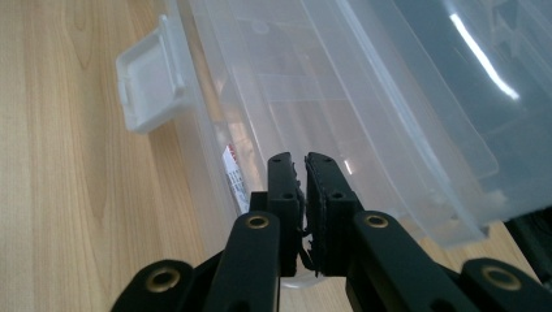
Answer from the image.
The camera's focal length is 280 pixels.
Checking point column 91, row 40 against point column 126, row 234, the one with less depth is point column 126, row 234.
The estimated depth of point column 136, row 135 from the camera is twenty-five centimetres.
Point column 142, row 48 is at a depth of twenty-one centimetres.
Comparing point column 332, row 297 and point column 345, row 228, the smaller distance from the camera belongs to point column 345, row 228.
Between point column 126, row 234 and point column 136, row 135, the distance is nine centimetres.
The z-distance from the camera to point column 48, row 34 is twenty-six centimetres.
